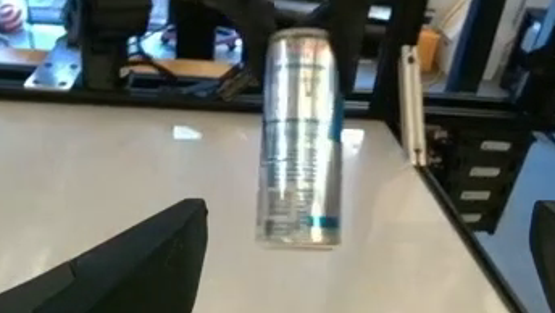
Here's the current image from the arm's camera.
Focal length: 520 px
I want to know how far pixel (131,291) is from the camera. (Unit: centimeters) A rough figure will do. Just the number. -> 8
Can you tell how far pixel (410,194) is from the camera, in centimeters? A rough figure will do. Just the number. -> 56
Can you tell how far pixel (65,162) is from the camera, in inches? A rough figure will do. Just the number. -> 21
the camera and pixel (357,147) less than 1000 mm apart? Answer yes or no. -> Yes.
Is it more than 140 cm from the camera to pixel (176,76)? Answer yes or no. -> No.
